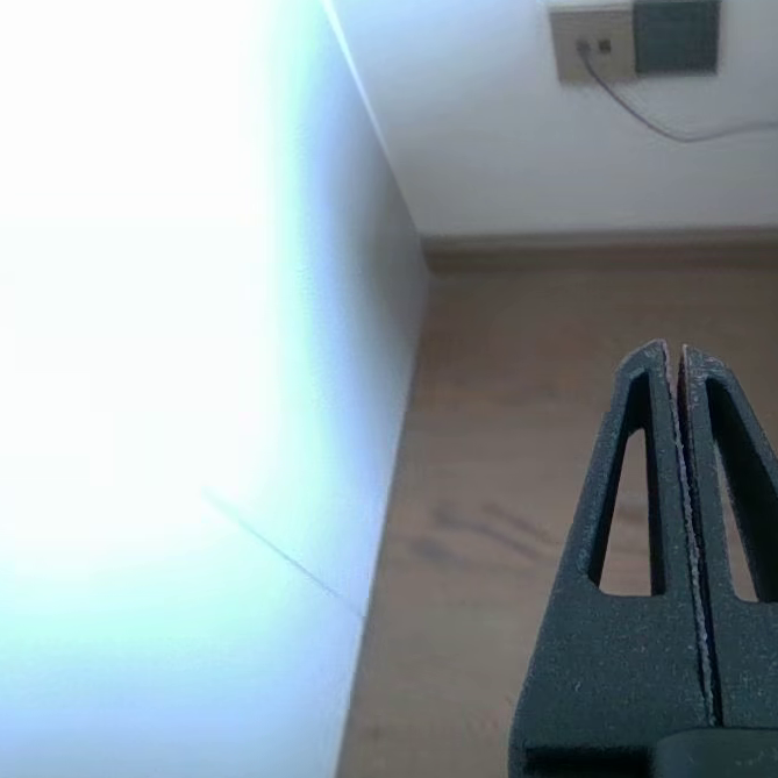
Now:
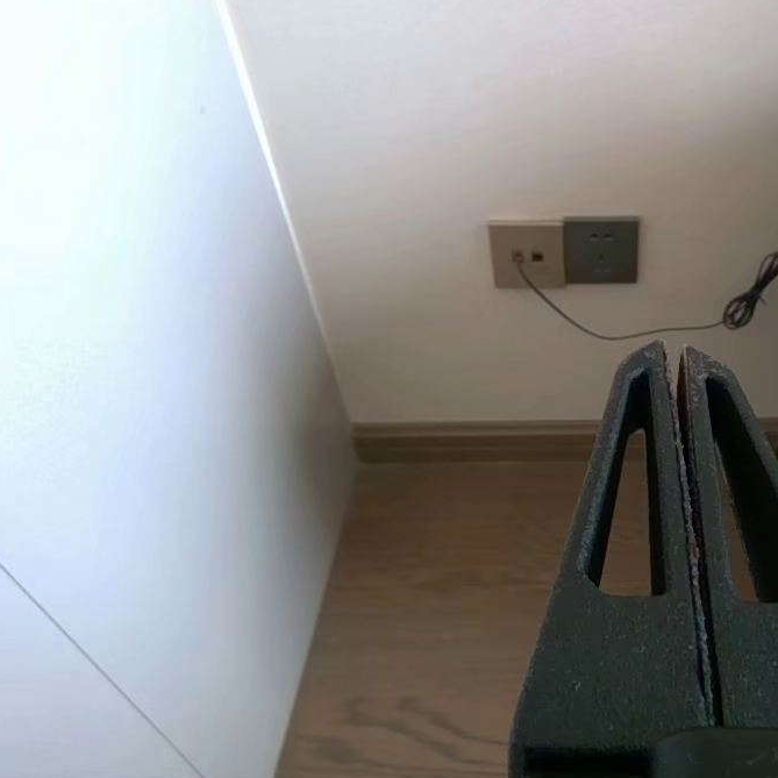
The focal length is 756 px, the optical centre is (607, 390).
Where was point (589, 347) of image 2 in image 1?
[661, 149]
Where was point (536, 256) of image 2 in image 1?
[603, 46]
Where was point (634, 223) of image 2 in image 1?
[714, 2]
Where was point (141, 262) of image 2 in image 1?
[175, 78]
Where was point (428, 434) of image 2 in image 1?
[497, 246]
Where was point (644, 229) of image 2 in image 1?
[726, 9]
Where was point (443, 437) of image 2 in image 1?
[513, 249]
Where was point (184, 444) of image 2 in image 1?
[250, 273]
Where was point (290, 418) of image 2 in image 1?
[355, 236]
